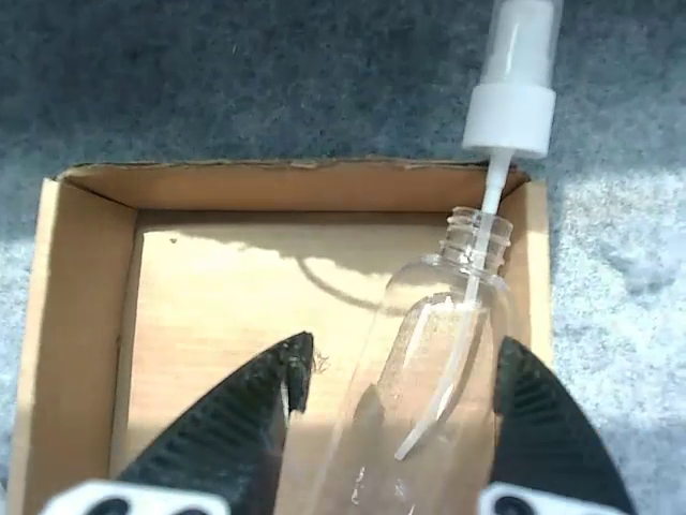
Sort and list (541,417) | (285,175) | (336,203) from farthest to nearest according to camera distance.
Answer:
(336,203)
(285,175)
(541,417)

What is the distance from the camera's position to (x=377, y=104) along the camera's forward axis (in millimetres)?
188

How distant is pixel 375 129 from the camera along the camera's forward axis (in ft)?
0.613

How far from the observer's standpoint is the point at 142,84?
0.201 metres

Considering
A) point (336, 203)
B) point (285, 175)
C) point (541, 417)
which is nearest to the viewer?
point (541, 417)

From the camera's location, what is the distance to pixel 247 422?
90mm

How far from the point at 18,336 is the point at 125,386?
0.172 feet

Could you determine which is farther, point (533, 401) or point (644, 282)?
point (644, 282)

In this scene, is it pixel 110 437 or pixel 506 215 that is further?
pixel 110 437

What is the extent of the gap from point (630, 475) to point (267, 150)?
17.4 cm

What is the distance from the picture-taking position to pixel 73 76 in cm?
20.6

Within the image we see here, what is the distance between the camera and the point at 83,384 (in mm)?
169

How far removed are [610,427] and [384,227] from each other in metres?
0.103

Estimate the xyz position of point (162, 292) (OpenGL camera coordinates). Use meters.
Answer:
(-0.075, -0.013, -0.187)

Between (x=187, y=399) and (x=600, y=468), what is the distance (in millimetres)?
145

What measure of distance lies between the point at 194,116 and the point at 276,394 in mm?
137

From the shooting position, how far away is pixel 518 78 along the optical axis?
0.131 meters

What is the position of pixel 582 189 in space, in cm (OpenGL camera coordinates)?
(8.2, 2.5, -17.5)

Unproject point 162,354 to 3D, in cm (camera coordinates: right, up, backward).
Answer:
(-7.3, -3.7, -18.4)

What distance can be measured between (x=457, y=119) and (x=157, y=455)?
152mm

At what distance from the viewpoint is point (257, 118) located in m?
0.193

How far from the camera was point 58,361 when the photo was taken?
158 millimetres

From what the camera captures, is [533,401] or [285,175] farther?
[285,175]
